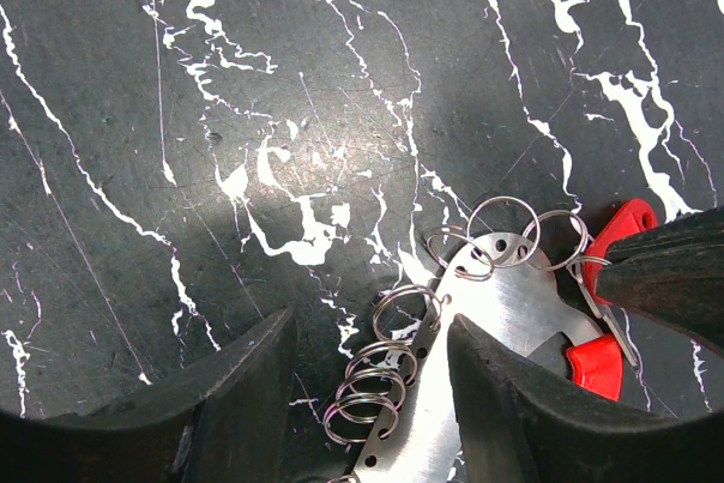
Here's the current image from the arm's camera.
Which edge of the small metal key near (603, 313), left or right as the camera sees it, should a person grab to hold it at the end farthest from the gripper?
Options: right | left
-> right
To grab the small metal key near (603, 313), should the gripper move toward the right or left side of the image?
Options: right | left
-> right
